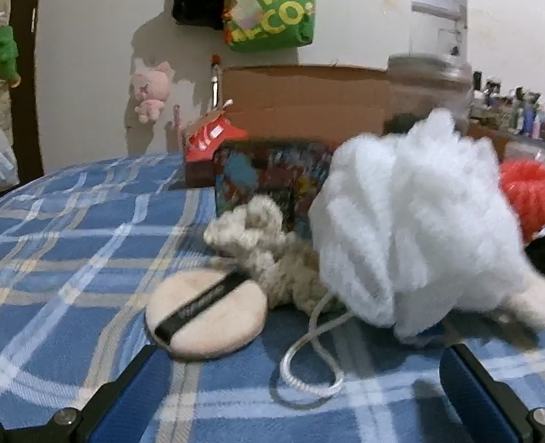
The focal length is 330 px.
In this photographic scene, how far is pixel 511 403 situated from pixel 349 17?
1447 millimetres

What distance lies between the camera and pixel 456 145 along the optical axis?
0.384 feet

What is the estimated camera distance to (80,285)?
0.547ft

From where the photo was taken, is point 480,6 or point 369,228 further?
point 480,6

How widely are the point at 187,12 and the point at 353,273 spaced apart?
4.201 feet

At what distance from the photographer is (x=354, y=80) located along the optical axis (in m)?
0.492

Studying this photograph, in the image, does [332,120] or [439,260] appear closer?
[439,260]

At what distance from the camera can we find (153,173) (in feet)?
1.298

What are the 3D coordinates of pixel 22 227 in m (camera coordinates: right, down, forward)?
(-0.252, -0.002, 0.258)

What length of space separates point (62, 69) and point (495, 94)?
6.222 ft

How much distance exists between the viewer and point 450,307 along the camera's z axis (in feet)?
0.323

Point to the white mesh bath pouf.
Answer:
[416,224]

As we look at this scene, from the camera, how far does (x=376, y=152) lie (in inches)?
4.64

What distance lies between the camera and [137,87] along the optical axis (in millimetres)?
1201

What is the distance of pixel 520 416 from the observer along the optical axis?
0.052m

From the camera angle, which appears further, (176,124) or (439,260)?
(176,124)

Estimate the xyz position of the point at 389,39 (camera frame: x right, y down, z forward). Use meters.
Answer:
(0.477, -0.795, 1.187)

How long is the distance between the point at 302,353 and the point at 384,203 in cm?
6.6
